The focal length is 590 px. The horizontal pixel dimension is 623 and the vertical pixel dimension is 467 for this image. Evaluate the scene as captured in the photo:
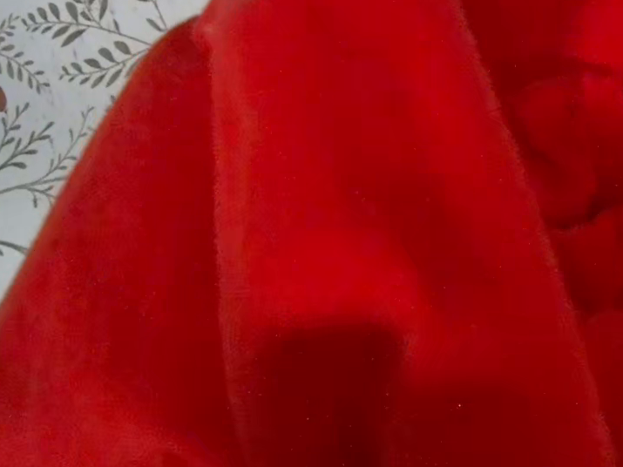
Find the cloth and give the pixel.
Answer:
[572, 214]

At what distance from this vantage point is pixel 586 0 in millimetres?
108

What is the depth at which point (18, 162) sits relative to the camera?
26.8 cm

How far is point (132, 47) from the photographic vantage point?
0.241 m

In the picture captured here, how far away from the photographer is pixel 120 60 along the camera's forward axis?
24.4 cm

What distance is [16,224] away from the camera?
0.267m

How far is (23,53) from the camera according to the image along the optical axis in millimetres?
269
